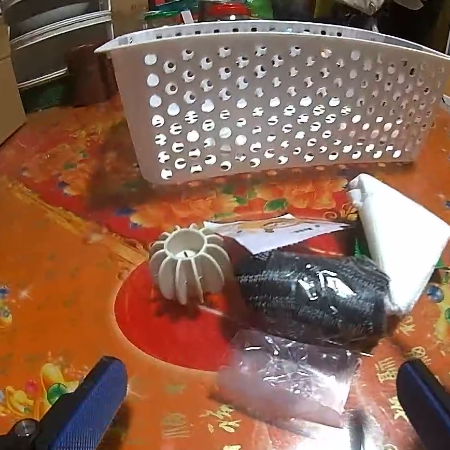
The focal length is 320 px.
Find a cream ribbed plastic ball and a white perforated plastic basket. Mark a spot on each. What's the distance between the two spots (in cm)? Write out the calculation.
Cream ribbed plastic ball: pixel (187, 264), depth ≈ 15.1 cm
White perforated plastic basket: pixel (276, 106), depth ≈ 20.3 cm
Difference across the image ≈ 12.0 cm
Depth difference = 20.3 - 15.1 = 5.2 cm
Total distance = √(difference across the image² + depth difference²) = √(12.0² + 5.2²) = 13.1 cm
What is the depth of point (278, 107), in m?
0.20
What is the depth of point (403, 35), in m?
0.84
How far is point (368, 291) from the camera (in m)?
0.13
